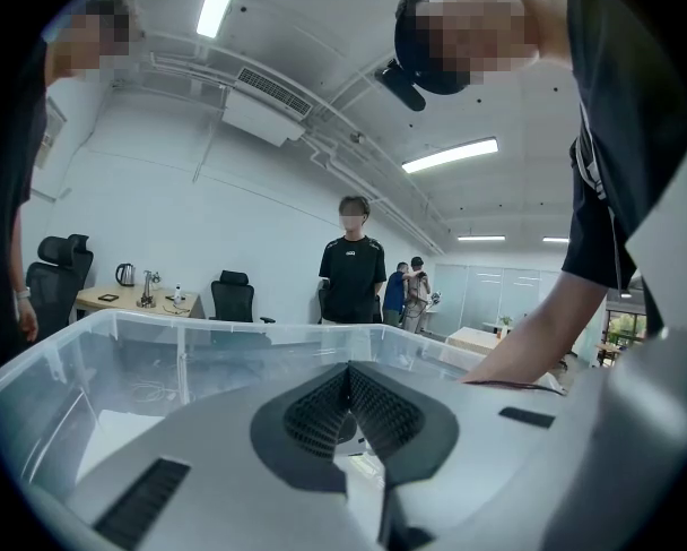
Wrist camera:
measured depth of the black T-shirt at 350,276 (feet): 4
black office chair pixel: 229,295
